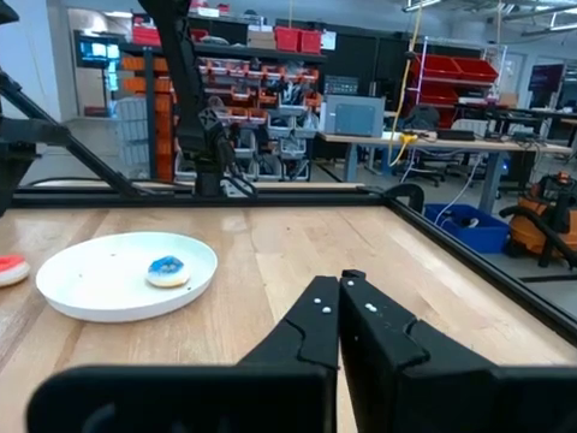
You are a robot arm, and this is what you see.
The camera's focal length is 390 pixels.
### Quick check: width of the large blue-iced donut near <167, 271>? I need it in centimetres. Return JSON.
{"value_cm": 4.6}

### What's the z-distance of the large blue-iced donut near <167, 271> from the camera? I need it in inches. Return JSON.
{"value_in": 17.4}

